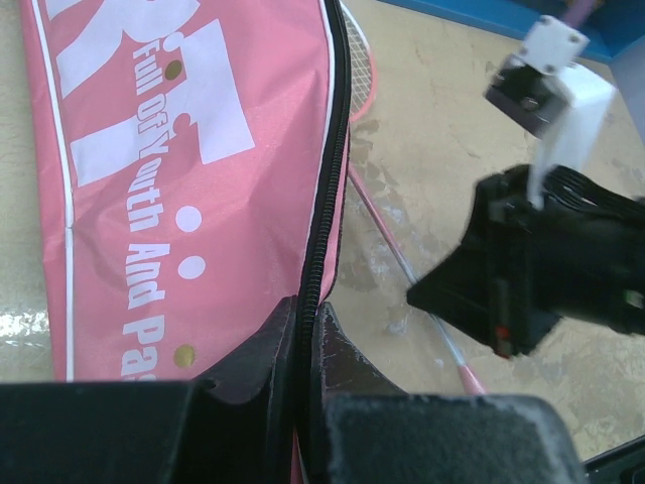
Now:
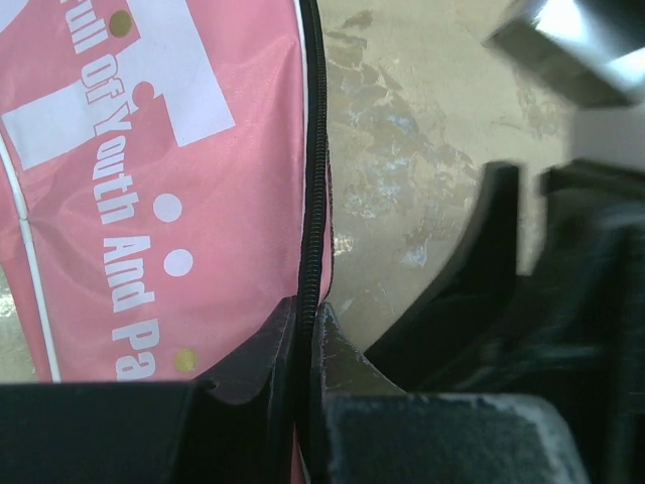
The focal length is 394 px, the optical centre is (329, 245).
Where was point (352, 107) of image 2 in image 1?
[354, 196]
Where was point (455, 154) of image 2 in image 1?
[437, 243]
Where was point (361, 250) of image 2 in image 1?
[350, 318]
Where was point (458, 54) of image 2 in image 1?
[447, 160]
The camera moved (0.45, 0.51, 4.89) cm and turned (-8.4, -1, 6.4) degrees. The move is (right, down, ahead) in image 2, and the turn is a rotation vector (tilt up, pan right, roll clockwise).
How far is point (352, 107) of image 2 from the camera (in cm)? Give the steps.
Match in image 1: (354, 196)
Lens distortion: small
Without the rotation = (354, 196) rotated by (8.4, 1, -6.4) degrees = (353, 133)
Parallax in y = 133 - 107 = 26 px
Pixels from centre = 133 - 245 = -112 px
Depth = (focal length * move down - pixels from centre * move ahead) / parallax = (394 * 0.51 - (-112) * 4.89) / 26 = (200.94 - (-547.68)) / 26 = 748.62 / 26 = 28.8 cm
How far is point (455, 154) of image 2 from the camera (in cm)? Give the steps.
Match in image 1: (437, 243)
Lens distortion: small
Without the rotation = (437, 243) rotated by (8.4, 1, -6.4) degrees = (442, 172)
Parallax in y = 172 - 154 = 18 px
Pixels from centre = 172 - 245 = -73 px
Depth = (focal length * move down - pixels from centre * move ahead) / parallax = (394 * 0.51 - (-73) * 4.89) / 18 = (200.94 - (-356.97)) / 18 = 557.91 / 18 = 31.0 cm
